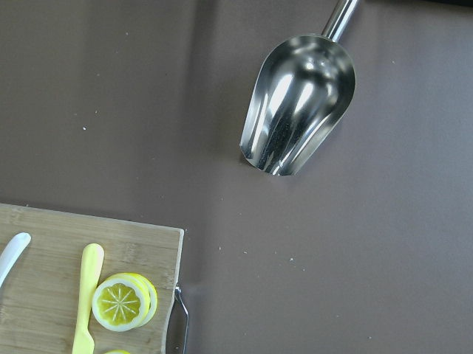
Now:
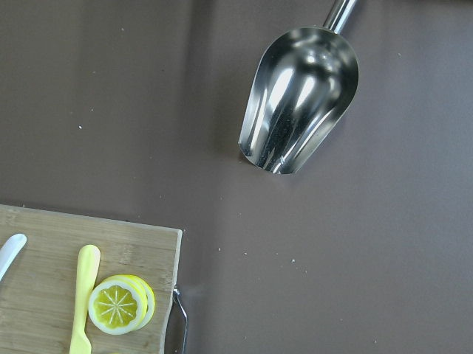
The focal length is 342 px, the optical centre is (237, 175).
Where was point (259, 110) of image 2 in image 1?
[260, 114]
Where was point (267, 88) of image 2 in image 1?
[267, 93]
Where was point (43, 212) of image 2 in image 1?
[48, 211]
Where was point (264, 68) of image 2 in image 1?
[265, 74]
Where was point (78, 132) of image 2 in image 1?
[83, 133]
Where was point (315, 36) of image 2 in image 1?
[313, 44]
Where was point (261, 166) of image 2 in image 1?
[261, 168]
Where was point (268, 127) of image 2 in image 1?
[268, 131]
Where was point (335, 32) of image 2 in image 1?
[333, 40]
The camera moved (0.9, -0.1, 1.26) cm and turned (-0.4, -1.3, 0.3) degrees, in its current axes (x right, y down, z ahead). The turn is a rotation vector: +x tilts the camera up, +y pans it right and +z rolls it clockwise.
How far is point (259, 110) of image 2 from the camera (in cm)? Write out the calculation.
In image 1: (260, 114)
Lens distortion: small
Corrected for the turn = (260, 114) rotated by (0.4, 1.3, -0.3) degrees = (268, 111)
Shift in x = 268 - 259 = 9 px, too small to triangulate
Depth by eye ≈ 34.2 cm
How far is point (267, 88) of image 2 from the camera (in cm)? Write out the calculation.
In image 1: (267, 93)
Lens distortion: small
Corrected for the turn = (267, 93) rotated by (0.4, 1.3, -0.3) degrees = (274, 90)
Shift in x = 274 - 267 = 7 px, too small to triangulate
Depth by eye ≈ 33.8 cm
